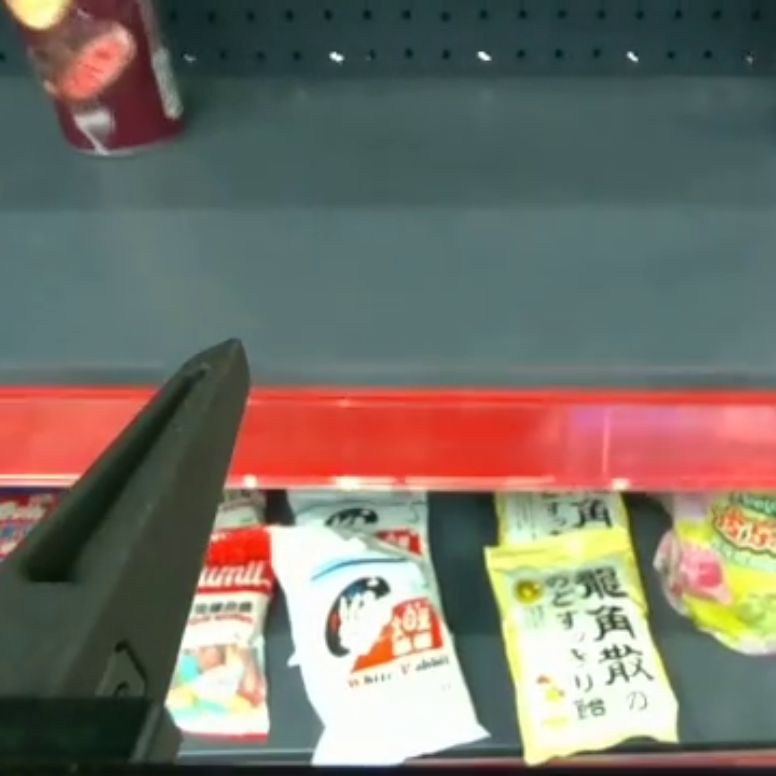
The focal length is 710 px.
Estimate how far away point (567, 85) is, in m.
0.388
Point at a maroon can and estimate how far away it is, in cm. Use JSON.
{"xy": [98, 52], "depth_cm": 30.0}
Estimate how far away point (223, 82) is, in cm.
38.7
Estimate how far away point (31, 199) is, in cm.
30.7
